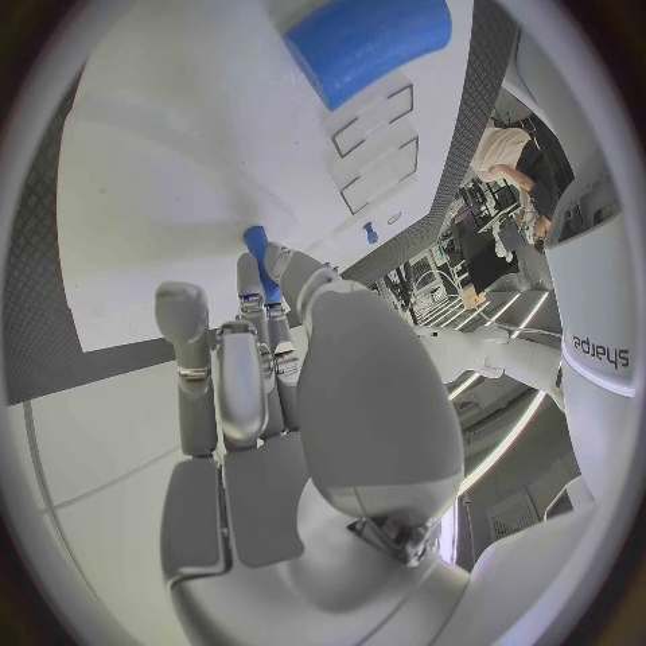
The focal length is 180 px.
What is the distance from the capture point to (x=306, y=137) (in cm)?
8.8

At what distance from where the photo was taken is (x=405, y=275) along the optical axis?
802 millimetres

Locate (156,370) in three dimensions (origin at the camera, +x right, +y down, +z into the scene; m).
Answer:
(-0.915, 0.223, 0.768)

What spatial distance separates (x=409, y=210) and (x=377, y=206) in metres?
0.084

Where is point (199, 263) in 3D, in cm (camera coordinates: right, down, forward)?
(-10.4, -4.1, 13.6)

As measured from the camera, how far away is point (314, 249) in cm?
21.4

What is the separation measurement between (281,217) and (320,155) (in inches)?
2.13

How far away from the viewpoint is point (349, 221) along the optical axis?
0.190m

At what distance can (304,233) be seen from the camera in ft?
0.576

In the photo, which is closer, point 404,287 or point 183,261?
point 183,261

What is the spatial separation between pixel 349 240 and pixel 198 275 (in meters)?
0.186

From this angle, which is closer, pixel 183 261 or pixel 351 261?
pixel 183 261

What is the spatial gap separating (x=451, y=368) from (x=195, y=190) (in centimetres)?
52.0

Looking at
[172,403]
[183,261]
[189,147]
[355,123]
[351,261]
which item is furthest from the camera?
[172,403]

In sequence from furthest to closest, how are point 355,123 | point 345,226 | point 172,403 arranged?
point 172,403 → point 345,226 → point 355,123

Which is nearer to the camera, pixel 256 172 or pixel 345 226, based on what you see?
pixel 256 172

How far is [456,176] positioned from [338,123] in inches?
9.65

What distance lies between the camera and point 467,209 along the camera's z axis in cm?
164.4

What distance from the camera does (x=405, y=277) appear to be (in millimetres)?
806

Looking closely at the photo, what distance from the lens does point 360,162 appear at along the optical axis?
0.111 meters

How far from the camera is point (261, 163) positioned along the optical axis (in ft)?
0.304

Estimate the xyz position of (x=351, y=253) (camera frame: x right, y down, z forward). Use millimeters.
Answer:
(55, -89, 285)
